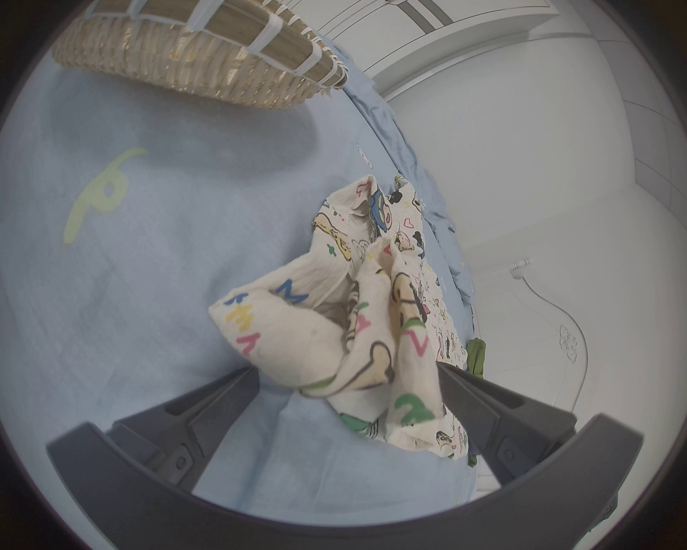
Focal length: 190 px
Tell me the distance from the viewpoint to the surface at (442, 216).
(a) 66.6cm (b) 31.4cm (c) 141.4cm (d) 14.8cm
a
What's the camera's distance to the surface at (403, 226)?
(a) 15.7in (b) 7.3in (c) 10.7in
c
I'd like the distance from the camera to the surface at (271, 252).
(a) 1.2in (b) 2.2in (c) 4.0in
c
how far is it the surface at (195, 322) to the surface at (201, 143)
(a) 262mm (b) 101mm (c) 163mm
b
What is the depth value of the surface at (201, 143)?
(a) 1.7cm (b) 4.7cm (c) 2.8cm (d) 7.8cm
d
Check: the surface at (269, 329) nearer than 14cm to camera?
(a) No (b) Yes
b
